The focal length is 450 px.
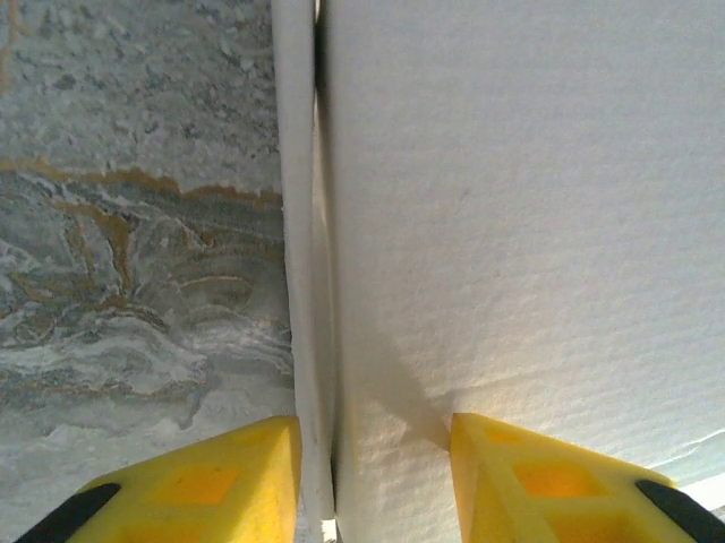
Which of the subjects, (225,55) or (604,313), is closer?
(225,55)

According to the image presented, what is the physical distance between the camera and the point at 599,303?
0.406ft

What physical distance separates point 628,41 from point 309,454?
0.426ft

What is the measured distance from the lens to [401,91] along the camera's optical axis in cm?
9.1

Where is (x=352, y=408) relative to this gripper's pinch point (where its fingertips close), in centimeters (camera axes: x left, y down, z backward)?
(0.5, -0.2, -1.4)

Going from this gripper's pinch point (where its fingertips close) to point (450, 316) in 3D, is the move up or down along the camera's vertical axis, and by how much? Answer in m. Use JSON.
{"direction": "up", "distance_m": 0.024}

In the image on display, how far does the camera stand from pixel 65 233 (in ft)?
0.297

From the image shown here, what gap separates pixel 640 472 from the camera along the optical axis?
0.065 m

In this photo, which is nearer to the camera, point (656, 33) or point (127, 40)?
point (127, 40)

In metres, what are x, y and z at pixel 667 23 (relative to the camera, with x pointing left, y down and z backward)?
(-0.075, -0.062, -0.110)

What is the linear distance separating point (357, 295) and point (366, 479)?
5.0 cm

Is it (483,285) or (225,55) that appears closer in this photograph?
(225,55)

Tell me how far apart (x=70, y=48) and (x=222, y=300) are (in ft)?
0.192

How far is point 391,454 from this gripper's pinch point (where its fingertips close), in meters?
0.024

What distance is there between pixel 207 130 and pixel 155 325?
0.155ft

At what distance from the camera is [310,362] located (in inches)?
4.22

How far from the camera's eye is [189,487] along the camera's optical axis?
70mm

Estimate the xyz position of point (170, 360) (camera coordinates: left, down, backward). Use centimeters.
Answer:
(4.9, 2.2, -11.0)

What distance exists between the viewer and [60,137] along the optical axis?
0.274 ft

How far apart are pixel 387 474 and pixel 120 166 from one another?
96 millimetres

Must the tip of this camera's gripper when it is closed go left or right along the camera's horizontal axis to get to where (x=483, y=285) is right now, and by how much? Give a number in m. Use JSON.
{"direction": "right", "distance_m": 0.027}

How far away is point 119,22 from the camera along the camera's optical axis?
0.080 m

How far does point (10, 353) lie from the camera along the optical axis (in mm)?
96

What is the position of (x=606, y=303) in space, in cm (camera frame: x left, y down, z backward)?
(-6.7, 0.9, -12.5)

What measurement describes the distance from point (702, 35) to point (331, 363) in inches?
5.03
